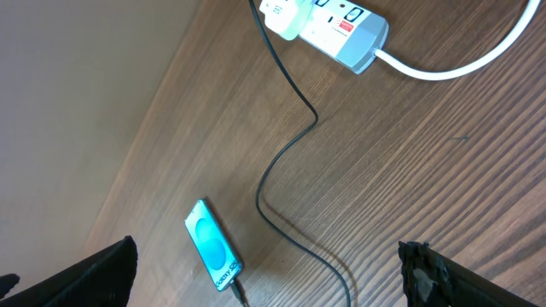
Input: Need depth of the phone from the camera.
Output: 43.6 centimeters
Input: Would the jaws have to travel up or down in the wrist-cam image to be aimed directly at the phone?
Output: down
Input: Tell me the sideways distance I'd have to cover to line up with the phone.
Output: 7.6 centimeters to the left
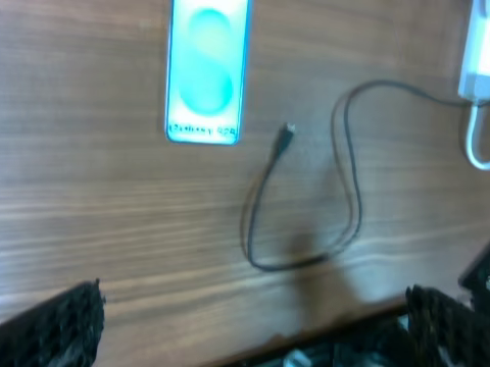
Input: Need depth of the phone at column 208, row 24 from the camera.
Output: 29.6 centimeters
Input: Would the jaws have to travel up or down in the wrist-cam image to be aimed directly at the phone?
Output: up
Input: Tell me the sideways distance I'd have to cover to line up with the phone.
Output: 4.9 centimeters to the left
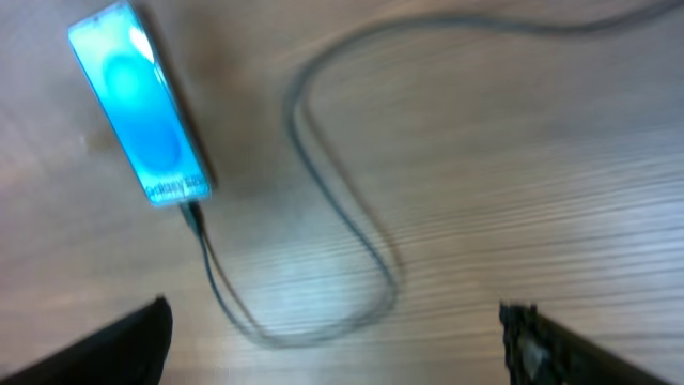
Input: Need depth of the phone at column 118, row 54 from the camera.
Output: 24.7 centimeters
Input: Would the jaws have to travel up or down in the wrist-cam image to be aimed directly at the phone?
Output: up
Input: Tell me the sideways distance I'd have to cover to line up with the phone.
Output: 16.0 centimeters to the left
